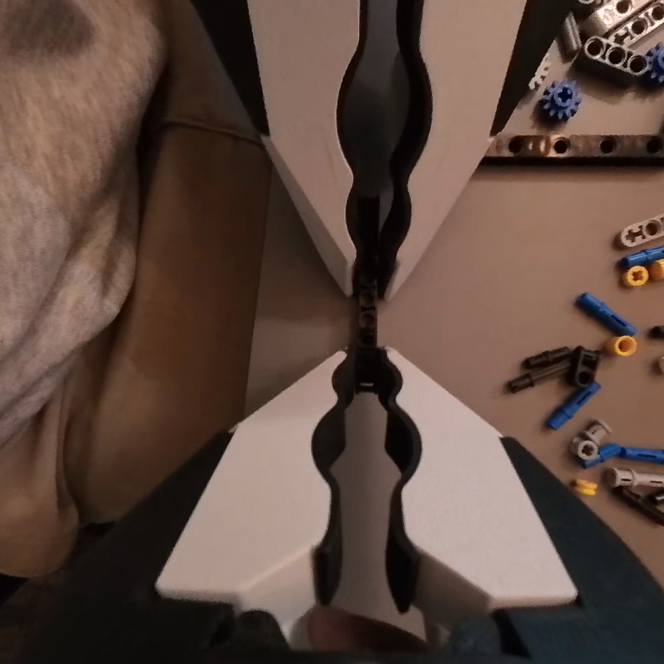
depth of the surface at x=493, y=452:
8.5 centimetres
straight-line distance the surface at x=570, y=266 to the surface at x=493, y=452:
11.0 centimetres
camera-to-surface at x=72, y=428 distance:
23.3 centimetres
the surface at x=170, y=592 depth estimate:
6.1 centimetres
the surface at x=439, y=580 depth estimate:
6.2 centimetres
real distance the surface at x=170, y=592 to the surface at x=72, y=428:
20.5 centimetres
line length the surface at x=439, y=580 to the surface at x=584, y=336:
13.4 centimetres
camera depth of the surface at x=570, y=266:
16.4 centimetres
